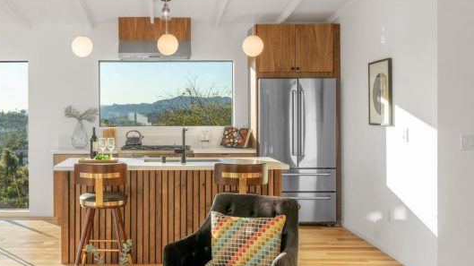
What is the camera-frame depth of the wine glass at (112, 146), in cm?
439.6
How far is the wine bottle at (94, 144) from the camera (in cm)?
489.1
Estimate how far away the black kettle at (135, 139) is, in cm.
696.1
